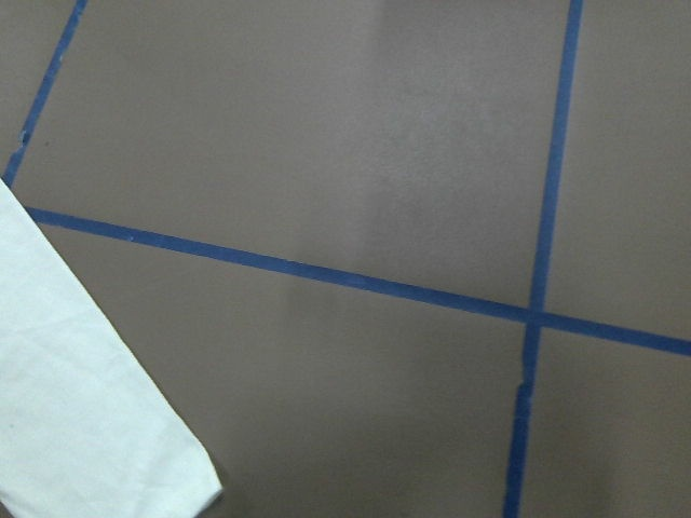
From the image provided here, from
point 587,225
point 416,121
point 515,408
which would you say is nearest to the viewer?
point 515,408

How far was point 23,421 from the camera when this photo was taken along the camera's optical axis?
0.339 meters

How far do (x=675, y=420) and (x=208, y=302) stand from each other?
0.314 metres

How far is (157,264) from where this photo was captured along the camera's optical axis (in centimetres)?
36.0

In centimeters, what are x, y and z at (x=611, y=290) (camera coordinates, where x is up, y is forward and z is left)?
(-2.2, 33.4, -17.7)

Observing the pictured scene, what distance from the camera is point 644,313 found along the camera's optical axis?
1.082 ft

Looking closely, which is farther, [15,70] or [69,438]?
[15,70]

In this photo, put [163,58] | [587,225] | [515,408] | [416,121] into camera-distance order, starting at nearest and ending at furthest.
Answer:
[515,408], [587,225], [416,121], [163,58]

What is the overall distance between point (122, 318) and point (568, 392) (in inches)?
12.03

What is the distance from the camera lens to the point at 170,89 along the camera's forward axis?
394mm

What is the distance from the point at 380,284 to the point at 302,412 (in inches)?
3.94

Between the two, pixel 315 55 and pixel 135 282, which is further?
pixel 315 55

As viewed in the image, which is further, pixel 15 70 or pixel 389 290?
pixel 15 70

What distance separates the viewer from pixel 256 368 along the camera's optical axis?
33.8cm

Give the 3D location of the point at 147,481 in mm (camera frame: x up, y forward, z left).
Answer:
(-146, 325, 130)

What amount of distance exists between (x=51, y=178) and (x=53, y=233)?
0.045 m

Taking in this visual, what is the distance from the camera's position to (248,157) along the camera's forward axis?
0.375 meters

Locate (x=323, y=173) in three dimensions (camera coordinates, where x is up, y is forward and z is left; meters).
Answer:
(0.062, 0.368, 0.017)

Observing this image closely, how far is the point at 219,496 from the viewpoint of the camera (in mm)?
320

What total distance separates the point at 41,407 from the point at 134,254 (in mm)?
120

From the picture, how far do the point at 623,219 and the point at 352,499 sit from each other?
0.261 m

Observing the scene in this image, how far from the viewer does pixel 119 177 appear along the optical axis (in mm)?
379

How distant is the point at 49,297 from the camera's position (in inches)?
14.12
